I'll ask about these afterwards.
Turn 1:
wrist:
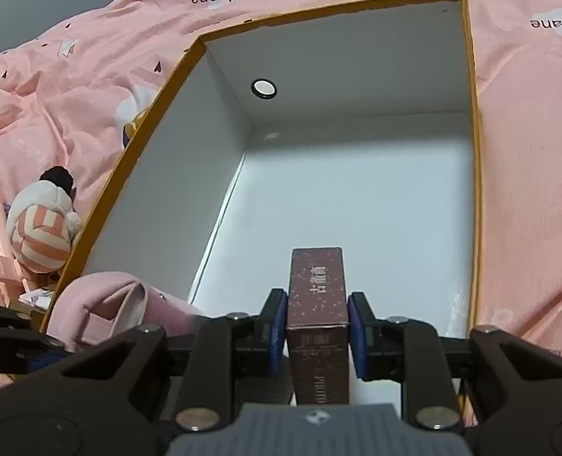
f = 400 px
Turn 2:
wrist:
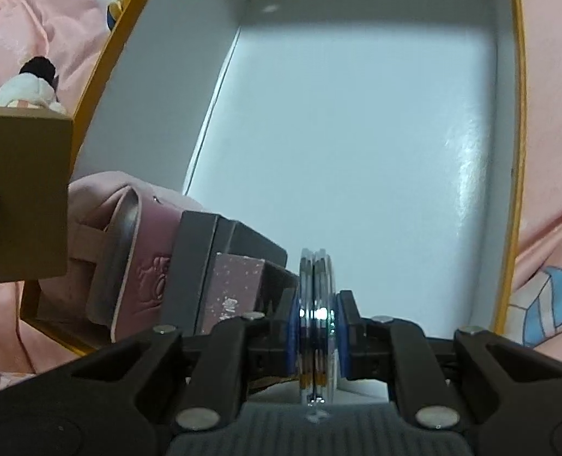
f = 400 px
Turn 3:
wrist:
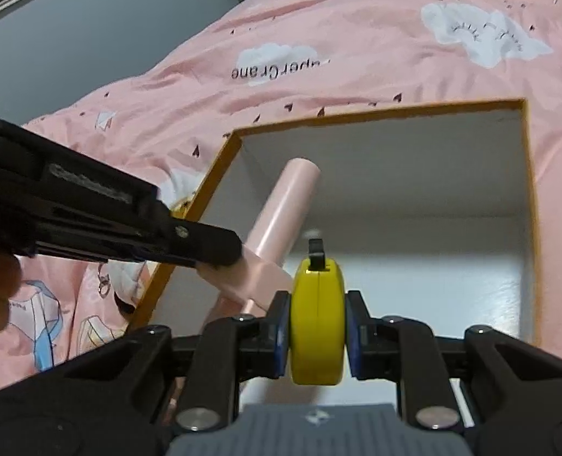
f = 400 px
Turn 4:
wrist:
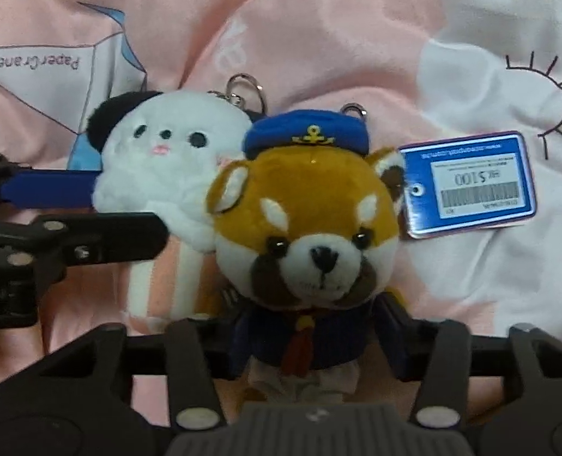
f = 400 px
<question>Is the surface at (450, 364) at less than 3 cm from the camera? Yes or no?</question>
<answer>no</answer>
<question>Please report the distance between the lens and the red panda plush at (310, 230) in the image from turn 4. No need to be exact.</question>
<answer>about 11 cm</answer>
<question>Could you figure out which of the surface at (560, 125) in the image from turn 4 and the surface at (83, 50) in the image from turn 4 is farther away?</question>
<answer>the surface at (83, 50) in the image from turn 4</answer>
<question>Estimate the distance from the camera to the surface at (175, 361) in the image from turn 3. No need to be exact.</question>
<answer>about 9 cm</answer>
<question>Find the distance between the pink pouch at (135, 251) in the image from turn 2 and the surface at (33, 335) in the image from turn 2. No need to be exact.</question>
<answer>about 17 cm</answer>
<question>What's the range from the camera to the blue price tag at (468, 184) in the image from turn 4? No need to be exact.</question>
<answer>about 16 cm</answer>
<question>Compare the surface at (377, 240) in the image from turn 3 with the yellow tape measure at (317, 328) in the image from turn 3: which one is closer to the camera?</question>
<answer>the yellow tape measure at (317, 328) in the image from turn 3</answer>
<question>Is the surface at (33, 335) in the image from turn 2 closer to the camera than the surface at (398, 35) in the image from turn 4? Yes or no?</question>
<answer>no</answer>
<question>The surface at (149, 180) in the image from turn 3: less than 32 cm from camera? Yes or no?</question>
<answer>no</answer>
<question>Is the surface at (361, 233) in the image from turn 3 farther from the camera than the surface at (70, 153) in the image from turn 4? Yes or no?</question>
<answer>yes</answer>
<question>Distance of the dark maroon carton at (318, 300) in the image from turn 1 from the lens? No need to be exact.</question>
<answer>about 12 cm</answer>
